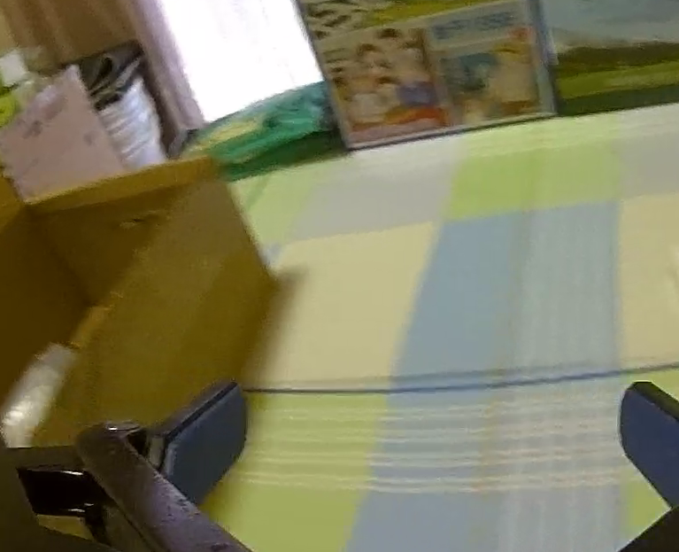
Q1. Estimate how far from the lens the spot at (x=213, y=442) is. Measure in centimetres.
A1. Approx. 11.4 centimetres.

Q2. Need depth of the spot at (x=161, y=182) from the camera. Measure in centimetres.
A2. Approx. 50.1 centimetres.

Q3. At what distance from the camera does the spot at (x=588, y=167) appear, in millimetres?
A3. Approx. 534 millimetres.

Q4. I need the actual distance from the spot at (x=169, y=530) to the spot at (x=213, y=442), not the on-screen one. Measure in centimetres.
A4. Approx. 4.5 centimetres.

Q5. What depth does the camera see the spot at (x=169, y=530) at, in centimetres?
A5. Approx. 7.0 centimetres.

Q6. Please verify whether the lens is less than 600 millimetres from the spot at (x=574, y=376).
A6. Yep.

